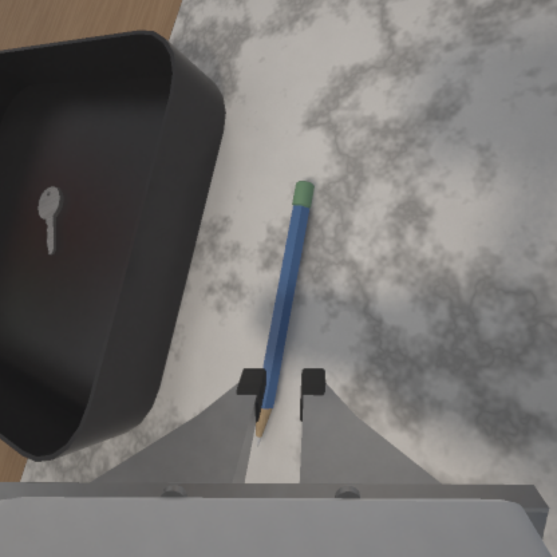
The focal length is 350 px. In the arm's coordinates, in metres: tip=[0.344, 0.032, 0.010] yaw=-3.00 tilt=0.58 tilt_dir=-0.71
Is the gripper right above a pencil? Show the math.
Pencil: at (284, 299)
Where the gripper would land: (330, 359)
Error right in the image ≈ -0.020 m
Error up in the image ≈ 0.028 m
Image right, in the arm's axes = (cos(yaw), sin(yaw)) = (cos(-3.00), sin(-3.00)) = (-0.990, -0.141)
Image up, in the arm's axes = (-sin(yaw), cos(yaw)) = (0.141, -0.990)
Move = error right * image right + error up * image up = -0.020 * (-0.990, -0.141) + 0.028 * (0.141, -0.990) = (0.024, -0.025) m
Goal = tip + move = (0.344, 0.032) + (0.024, -0.025) = (0.368, 0.007) m
Distance to move = sqrt(0.024^2 + (-0.025)^2) = 0.035 m
Lined up (within 0.02 m)? 0.035 >= 0.02, so no
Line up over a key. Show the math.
Key: at (50, 213)
Where the gripper would land: (330, 359)
Error right in the image ≈ -0.222 m
Error up in the image ≈ 0.094 m
Image right, in the arm's axes = (cos(yaw), sin(yaw)) = (cos(-3.00), sin(-3.00)) = (-0.990, -0.141)
Image up, in the arm's axes = (-sin(yaw), cos(yaw)) = (0.141, -0.990)
Move = error right * image right + error up * image up = -0.222 * (-0.990, -0.141) + 0.094 * (0.141, -0.990) = (0.233, -0.062) m
Goal = tip + move = (0.344, 0.032) + (0.233, -0.062) = (0.577, -0.030) m
Distance to move = sqrt(0.233^2 + (-0.062)^2) = 0.241 m
Lined up before moving (within 0.02 m)? 0.241 >= 0.02, so no
